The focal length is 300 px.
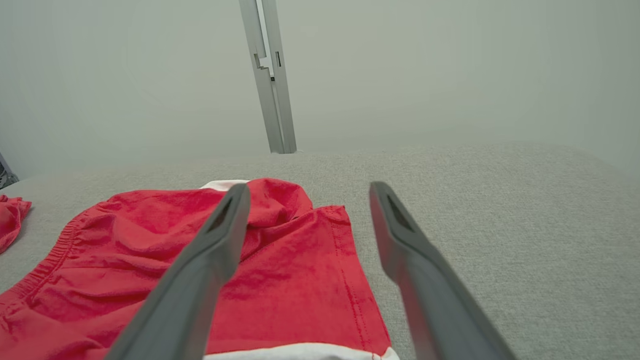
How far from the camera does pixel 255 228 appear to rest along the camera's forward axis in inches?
10.51

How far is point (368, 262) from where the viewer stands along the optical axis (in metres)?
0.275

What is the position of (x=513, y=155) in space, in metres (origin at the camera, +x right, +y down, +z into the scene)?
(0.265, -0.034, 0.432)

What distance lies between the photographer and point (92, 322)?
220mm

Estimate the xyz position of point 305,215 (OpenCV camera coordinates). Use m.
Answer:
(-0.013, 0.032, 0.279)

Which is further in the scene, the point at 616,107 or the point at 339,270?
the point at 616,107

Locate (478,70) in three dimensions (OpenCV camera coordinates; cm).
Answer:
(35.0, -24.1, 68.1)

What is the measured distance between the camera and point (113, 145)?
34.31 inches

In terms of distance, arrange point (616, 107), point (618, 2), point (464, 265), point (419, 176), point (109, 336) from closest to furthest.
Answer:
point (109, 336) < point (464, 265) < point (419, 176) < point (618, 2) < point (616, 107)

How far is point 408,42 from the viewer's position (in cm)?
66.4

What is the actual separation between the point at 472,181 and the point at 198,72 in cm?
66.8

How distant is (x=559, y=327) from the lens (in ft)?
0.705

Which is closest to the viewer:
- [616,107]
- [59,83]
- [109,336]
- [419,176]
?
[109,336]

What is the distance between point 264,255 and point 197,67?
643 mm

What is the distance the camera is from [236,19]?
67.1 centimetres

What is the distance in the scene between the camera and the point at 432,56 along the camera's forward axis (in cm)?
67.5

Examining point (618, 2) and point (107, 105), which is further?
point (107, 105)

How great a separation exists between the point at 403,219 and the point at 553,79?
31.17 inches

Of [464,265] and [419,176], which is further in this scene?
[419,176]

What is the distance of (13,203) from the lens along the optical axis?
39.7 centimetres

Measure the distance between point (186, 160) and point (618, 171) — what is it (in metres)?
0.898

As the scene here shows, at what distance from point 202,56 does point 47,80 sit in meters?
0.493

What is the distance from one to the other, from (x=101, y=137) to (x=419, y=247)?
1045 millimetres
